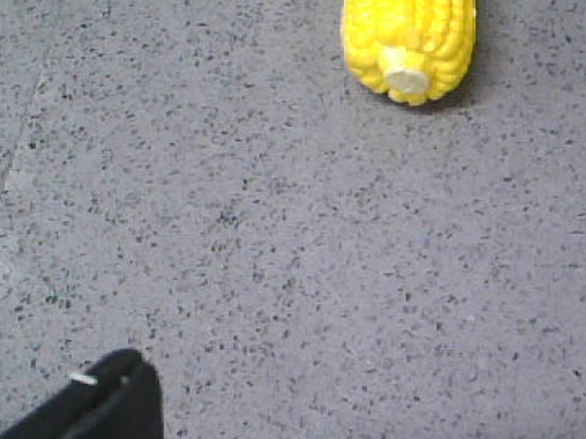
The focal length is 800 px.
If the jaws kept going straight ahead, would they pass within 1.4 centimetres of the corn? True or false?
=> false
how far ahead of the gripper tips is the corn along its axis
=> 19.0 centimetres
